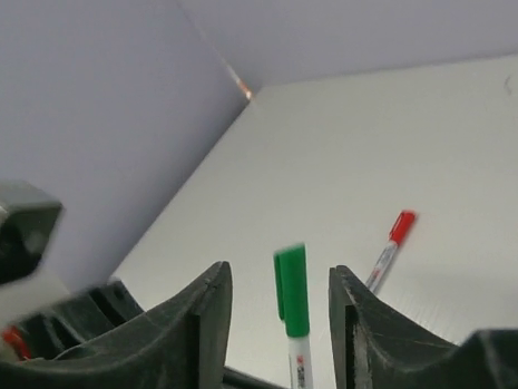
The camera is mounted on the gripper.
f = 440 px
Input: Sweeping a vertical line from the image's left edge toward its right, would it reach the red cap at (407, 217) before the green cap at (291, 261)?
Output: no
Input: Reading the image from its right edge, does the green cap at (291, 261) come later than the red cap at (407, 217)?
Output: yes
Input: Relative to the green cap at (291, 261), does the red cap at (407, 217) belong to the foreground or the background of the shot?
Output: the background
